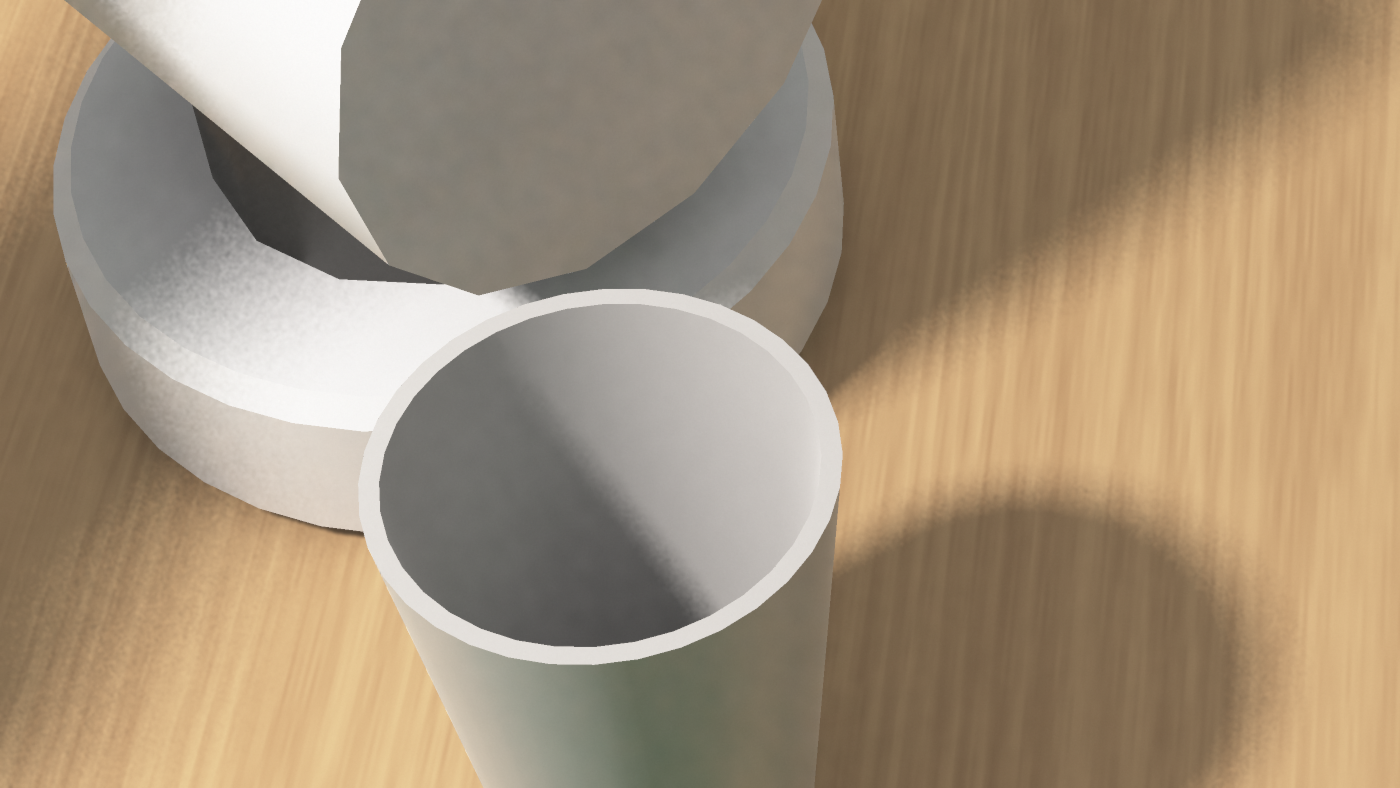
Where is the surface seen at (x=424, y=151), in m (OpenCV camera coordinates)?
(-0.041, -0.036, 0.558)

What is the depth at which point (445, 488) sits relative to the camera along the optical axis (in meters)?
0.551

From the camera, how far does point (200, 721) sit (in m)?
0.609

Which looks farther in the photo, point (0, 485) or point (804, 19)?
point (0, 485)

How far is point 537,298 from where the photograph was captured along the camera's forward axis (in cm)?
61.5

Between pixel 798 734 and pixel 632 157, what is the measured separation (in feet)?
0.336

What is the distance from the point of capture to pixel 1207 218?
66.0cm

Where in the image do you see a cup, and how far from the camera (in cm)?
(612,537), 57.7 cm

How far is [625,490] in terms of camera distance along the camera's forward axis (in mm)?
571

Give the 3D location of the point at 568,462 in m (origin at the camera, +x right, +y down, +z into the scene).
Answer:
(-0.020, 0.010, 0.565)

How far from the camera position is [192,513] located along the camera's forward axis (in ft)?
2.094

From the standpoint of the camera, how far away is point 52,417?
656mm

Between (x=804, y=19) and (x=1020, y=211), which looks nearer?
(x=804, y=19)

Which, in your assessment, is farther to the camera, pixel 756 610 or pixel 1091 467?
pixel 1091 467

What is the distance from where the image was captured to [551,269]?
59.6cm

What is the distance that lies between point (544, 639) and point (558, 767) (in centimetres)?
5.6

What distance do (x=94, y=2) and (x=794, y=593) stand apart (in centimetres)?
16.3

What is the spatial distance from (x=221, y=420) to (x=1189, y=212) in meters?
0.176
